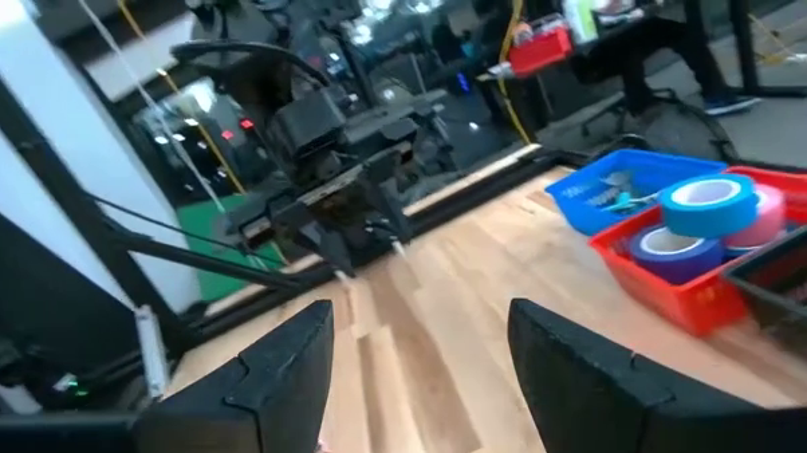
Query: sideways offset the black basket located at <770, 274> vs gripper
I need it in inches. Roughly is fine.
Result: 10 in to the right, approximately.
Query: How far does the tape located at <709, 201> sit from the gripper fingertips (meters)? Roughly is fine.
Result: The tape located at <709, 201> is 0.33 m away.
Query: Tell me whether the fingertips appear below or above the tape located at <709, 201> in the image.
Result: The fingertips appear below the tape located at <709, 201> in the image.
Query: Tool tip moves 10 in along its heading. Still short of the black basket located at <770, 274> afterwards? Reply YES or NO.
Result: NO
